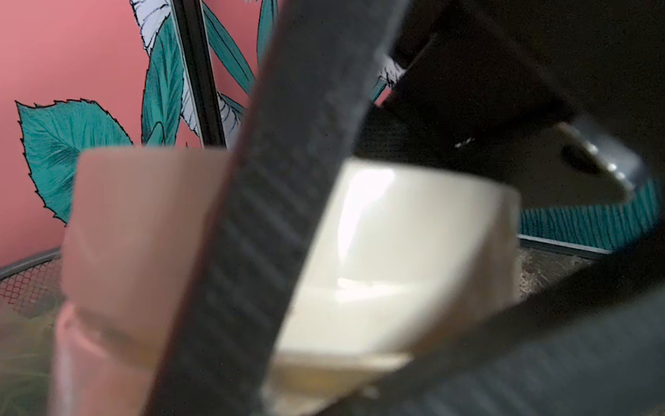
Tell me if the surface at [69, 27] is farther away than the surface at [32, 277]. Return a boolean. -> true
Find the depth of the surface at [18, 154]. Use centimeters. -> 44.5 cm
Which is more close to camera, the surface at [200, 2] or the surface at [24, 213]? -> the surface at [24, 213]
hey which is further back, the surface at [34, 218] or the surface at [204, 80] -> the surface at [204, 80]
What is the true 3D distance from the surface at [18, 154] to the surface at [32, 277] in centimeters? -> 28.9 cm
